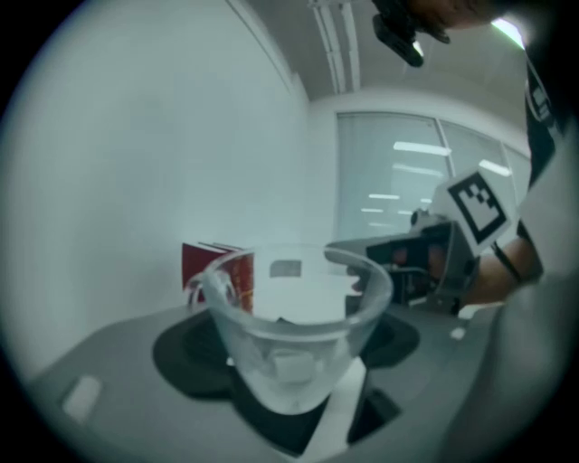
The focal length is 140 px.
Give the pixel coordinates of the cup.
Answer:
[295, 330]

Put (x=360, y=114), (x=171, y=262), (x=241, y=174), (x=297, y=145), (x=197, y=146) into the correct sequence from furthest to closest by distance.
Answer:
(x=360, y=114)
(x=297, y=145)
(x=241, y=174)
(x=197, y=146)
(x=171, y=262)

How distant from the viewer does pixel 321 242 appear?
42.26 inches

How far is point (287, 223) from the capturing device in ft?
2.812

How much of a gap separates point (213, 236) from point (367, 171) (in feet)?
3.977

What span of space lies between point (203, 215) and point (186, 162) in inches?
6.08

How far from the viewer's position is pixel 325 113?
1.128m

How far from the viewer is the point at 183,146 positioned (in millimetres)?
265

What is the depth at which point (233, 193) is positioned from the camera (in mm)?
455

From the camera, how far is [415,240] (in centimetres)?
9.5

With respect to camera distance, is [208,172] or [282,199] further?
[282,199]

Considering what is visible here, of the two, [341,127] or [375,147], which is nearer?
[375,147]

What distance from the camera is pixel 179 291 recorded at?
0.948 feet

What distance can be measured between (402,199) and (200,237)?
51.95 inches

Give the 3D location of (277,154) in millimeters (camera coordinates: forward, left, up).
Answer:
(689, 68, 429)

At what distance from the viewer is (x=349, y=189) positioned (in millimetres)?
1052

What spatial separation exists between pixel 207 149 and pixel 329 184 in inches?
37.82

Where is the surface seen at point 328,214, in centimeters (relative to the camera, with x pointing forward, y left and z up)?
(107.0, -31.6, 13.8)
